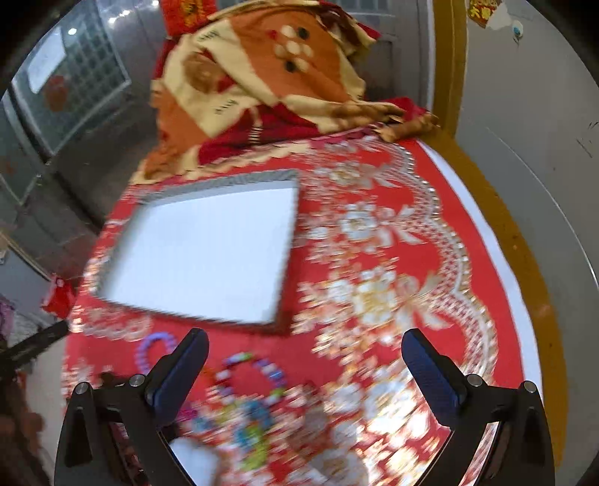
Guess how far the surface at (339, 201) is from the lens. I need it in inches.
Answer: 12.4
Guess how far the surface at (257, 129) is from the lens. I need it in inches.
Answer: 17.4
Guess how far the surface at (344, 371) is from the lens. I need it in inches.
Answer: 7.8
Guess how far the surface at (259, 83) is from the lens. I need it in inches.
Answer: 15.3
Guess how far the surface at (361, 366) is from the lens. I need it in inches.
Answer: 7.8
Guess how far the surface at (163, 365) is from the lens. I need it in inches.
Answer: 2.9
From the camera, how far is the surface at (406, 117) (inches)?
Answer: 15.4
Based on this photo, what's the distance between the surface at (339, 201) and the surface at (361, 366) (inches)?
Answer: 8.6
